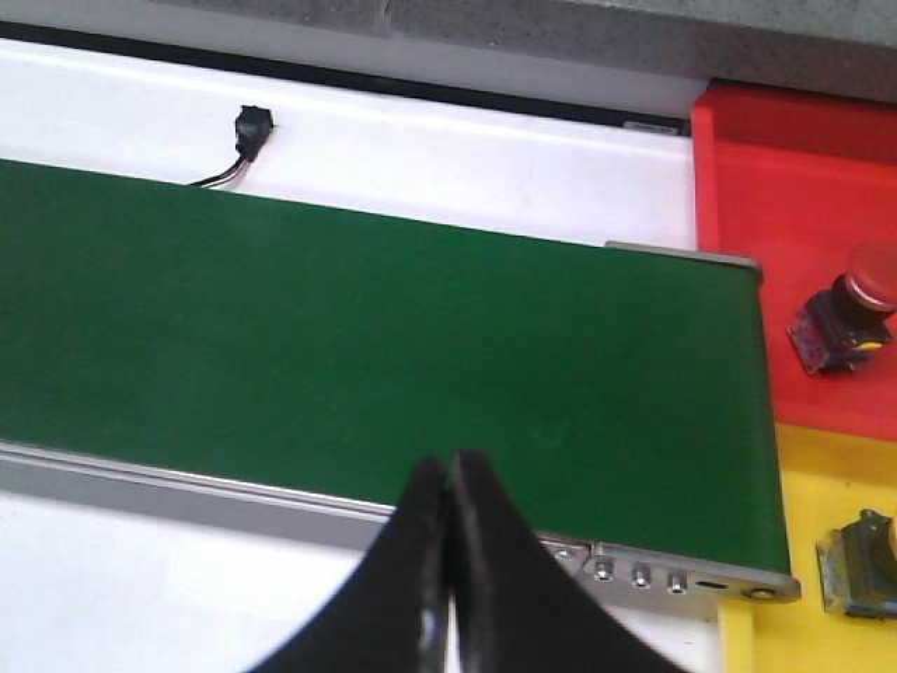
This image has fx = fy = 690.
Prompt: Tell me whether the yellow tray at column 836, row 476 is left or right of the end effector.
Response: right

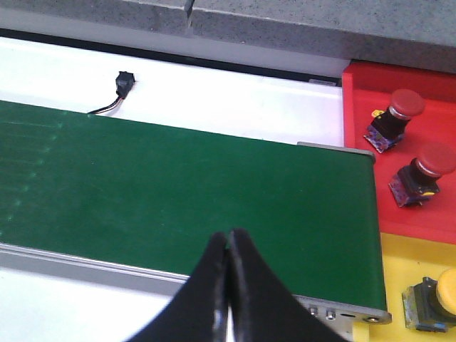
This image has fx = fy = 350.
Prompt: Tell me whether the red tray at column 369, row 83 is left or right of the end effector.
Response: right

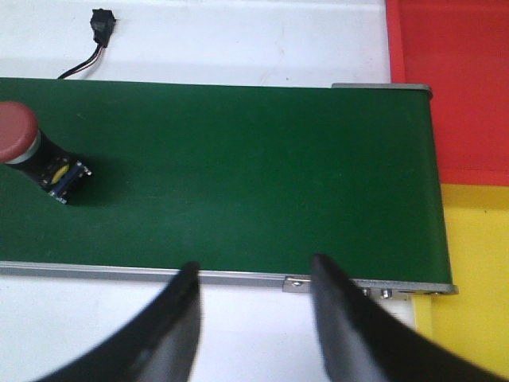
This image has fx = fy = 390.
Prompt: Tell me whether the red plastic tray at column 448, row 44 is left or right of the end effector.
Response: right

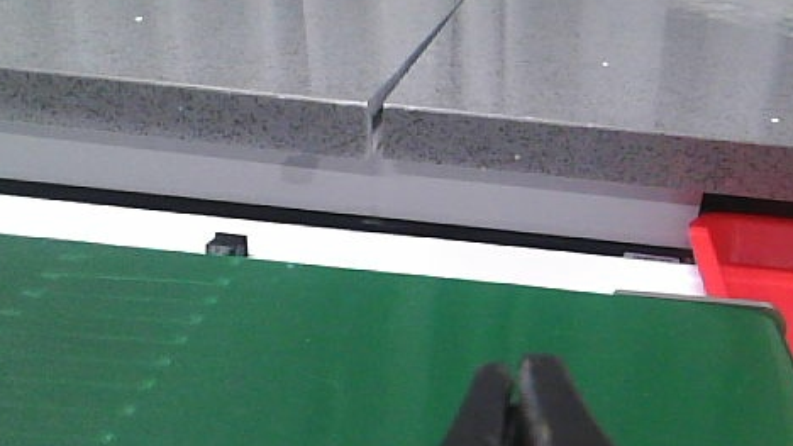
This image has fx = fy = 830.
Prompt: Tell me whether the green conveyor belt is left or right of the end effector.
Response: left

